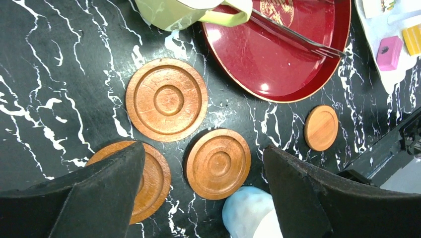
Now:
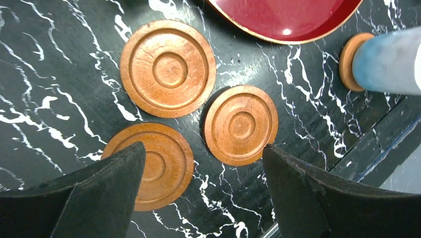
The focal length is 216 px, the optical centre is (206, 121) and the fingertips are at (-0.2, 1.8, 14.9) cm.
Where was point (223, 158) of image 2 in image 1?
[198, 190]
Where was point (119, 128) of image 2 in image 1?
[110, 141]
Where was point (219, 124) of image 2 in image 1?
[200, 159]
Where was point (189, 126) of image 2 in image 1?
[172, 152]
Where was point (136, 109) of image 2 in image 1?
[130, 127]
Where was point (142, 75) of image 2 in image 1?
[144, 98]
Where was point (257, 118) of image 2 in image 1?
[234, 159]
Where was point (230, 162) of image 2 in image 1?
[203, 195]
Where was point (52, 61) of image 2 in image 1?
[68, 68]
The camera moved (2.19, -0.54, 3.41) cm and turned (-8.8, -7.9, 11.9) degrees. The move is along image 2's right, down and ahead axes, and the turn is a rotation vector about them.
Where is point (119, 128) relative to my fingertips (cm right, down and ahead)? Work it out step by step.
In image 1: (110, 141)
Lens distortion: small
Without the rotation = (110, 141) rotated by (8.8, 7.9, -11.9) degrees = (147, 123)
Shift in x = 147 - 119 = 28 px
Pixels from centre = 147 - 206 = -59 px
Depth = (focal length * move right - pixels from centre * move ahead) / shift = (216 * 2.19 - (-59) * 3.41) / 28 = (473.04 - (-201.19)) / 28 = 674.23 / 28 = 24.1 cm
Right of the camera ≈ -9.8 cm
Down from the camera ≈ 0.9 cm
Offset = (right, down, depth) - fingertips = (-9.8, 0.9, 24.1) - (-0.2, 1.8, 14.9) = (-9.6, -0.9, 9.2) cm
Would the fingertips close on that exact spot? no
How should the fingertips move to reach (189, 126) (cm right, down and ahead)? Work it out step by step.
In image 1: (172, 152)
Lens distortion: small
Without the rotation = (172, 152) rotated by (8.8, 7.9, -11.9) degrees = (206, 122)
Shift in x = 206 - 189 = 17 px
Pixels from centre = 206 - 206 = 0 px
Depth = (focal length * move right - pixels from centre * move ahead) / shift = (216 * 2.19 - 0 * 3.41) / 17 = (473.04 - 0) / 17 = 473.04 / 17 = 27.8 cm
Right of the camera = (x - centre x) * depth / focal length = (189 - 206) * 27.8 / 216 = -2.2 cm
Down from the camera = (y - centre y) * depth / focal length = (126 - 121) * 27.8 / 216 = 0.6 cm
Offset = (right, down, depth) - fingertips = (-2.2, 0.6, 27.8) - (-0.2, 1.8, 14.9) = (-2.0, -1.2, 12.9) cm
Would the fingertips close on that exact spot? no
